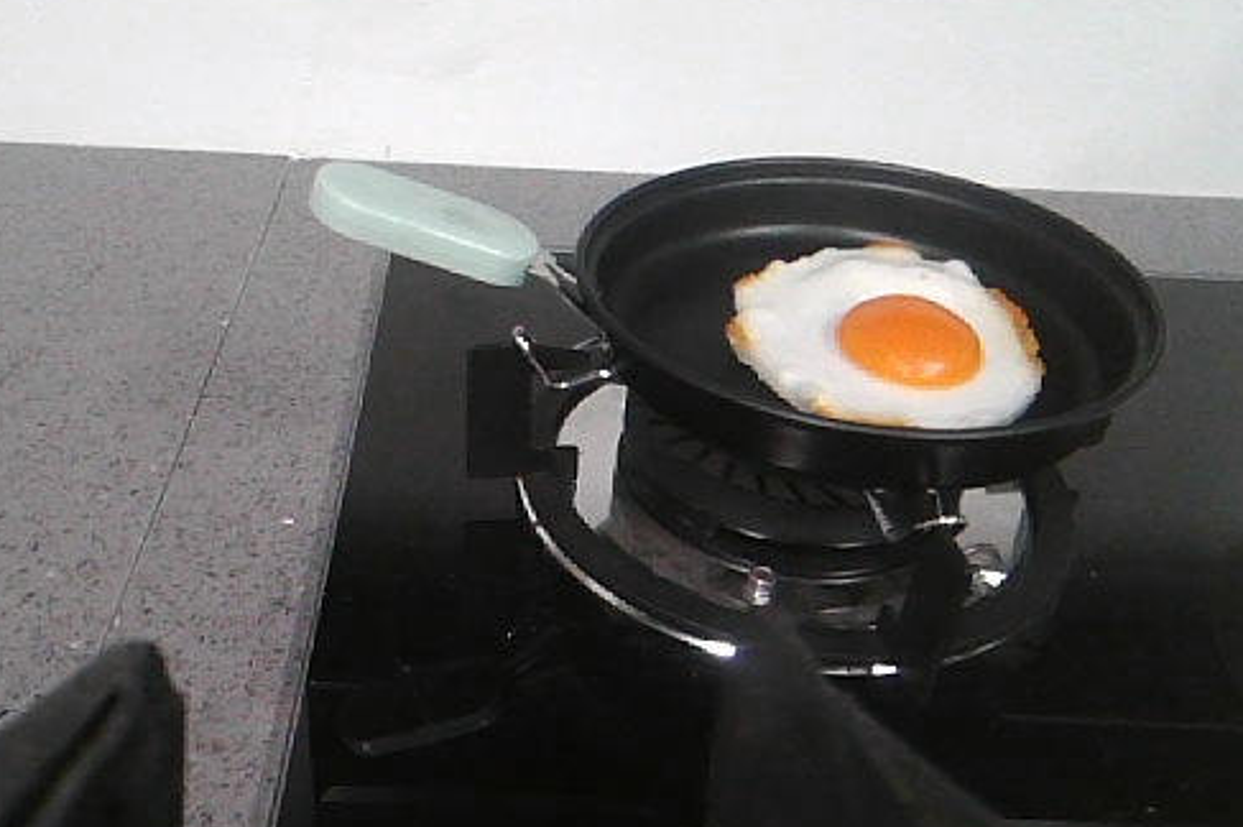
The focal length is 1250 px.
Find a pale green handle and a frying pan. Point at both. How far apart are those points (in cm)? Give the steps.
Pale green handle: pixel (424, 225), depth ≈ 34.6 cm
Frying pan: pixel (871, 310), depth ≈ 36.9 cm
Difference in the image plane ≈ 13.2 cm
Depth difference = 36.9 - 34.6 = 2.3 cm
Total distance = √(difference in the image plane² + depth difference²) = √(13.2² + 2.3²) = 13.4 cm
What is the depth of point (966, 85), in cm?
61.4
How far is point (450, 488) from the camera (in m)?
0.420
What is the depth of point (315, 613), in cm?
37.3
